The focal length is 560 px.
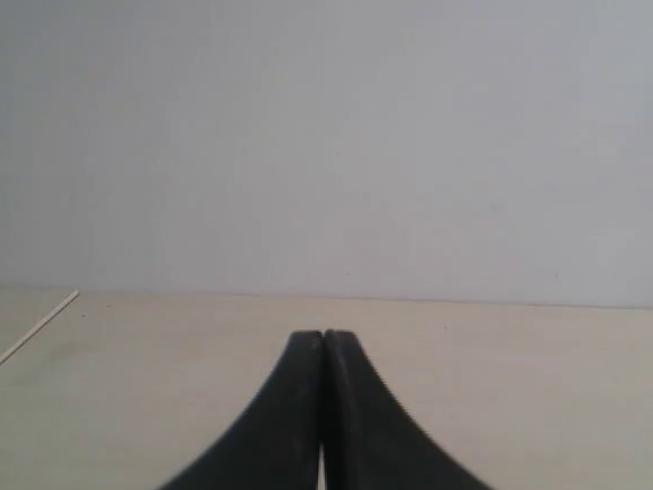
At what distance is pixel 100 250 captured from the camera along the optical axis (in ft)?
2.30

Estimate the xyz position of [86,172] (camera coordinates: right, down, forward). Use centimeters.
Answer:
(-28.3, -8.5, 65.8)

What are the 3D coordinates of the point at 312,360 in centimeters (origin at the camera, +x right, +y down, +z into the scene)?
(-0.2, 2.1, 10.1)

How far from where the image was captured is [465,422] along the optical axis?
1.627ft

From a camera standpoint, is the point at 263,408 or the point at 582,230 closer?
the point at 263,408

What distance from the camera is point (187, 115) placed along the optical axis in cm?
62.0

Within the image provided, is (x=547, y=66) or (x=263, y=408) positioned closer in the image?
(x=263, y=408)

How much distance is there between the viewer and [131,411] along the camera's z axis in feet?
1.68

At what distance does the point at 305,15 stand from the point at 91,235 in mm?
370

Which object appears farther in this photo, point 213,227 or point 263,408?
point 213,227

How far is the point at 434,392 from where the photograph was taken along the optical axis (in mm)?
536

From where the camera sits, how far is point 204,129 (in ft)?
2.05

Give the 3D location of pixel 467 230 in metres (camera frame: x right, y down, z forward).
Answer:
(0.164, -0.017, 0.653)

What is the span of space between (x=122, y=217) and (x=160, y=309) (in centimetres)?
12.4

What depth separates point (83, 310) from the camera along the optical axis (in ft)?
2.32

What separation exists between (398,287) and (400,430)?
0.62 meters

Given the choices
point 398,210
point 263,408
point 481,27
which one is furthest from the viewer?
point 398,210

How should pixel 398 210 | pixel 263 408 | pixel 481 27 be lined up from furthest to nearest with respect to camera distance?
pixel 398 210, pixel 481 27, pixel 263 408

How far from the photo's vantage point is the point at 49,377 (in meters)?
0.57

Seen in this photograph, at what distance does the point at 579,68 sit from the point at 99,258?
591 mm

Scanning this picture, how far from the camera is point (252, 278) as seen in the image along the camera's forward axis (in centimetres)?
70.1

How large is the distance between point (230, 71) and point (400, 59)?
181 millimetres

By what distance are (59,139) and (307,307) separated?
0.35 m
